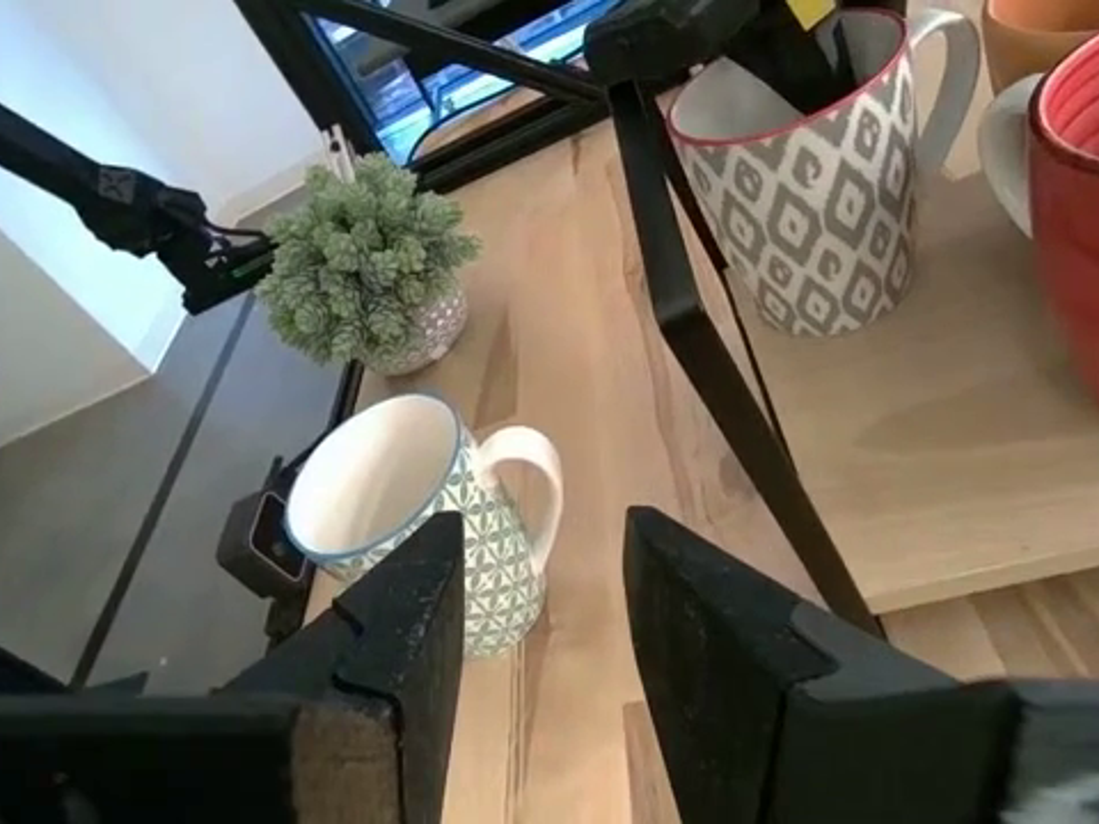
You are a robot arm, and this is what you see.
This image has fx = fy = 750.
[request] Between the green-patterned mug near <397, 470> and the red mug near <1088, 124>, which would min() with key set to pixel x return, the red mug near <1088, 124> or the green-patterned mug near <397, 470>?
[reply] The green-patterned mug
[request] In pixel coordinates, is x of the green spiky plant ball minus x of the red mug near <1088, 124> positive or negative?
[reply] Negative
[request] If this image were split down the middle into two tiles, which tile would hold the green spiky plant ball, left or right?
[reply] Left
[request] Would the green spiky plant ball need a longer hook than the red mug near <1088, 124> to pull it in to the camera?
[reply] Yes
